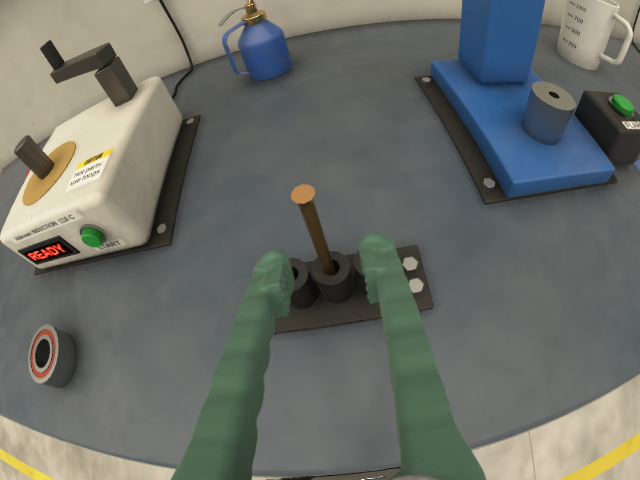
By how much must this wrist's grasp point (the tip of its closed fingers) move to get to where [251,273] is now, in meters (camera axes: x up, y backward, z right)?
(-0.018, -0.112, -0.067)

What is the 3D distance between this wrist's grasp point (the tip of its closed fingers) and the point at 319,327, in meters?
0.092

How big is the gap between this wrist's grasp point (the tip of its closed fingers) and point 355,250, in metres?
0.110

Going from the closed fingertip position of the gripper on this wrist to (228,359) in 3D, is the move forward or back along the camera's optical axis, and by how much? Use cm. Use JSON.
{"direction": "back", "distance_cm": 8.1}

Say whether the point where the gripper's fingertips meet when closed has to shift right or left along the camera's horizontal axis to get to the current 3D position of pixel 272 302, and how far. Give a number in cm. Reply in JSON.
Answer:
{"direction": "left", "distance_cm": 2.5}

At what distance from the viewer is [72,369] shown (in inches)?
10.01

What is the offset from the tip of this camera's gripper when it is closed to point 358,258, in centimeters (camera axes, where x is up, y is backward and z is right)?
(0.0, -4.8, 2.4)

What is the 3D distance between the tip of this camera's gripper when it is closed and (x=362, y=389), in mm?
113

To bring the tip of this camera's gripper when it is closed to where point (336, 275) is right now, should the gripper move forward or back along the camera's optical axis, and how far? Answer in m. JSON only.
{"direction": "forward", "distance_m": 0.044}

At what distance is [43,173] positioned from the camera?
285mm

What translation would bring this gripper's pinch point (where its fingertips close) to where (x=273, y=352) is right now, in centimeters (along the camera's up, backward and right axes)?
(-7.9, -7.1, -4.1)

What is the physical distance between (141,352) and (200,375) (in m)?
0.074

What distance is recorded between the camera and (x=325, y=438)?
0.202m

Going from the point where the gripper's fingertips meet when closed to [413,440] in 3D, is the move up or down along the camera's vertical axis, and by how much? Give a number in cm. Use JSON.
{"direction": "down", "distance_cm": 2.8}

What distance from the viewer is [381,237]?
16.0 cm

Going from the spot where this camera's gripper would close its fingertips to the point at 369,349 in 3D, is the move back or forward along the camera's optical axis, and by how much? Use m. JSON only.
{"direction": "forward", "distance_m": 0.059}

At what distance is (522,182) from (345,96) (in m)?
0.262

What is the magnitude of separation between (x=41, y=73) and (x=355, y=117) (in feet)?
2.499

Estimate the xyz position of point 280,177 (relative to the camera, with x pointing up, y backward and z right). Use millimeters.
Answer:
(69, -341, -44)

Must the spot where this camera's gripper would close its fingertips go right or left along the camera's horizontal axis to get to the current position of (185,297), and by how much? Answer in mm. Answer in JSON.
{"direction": "left", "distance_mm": 135}
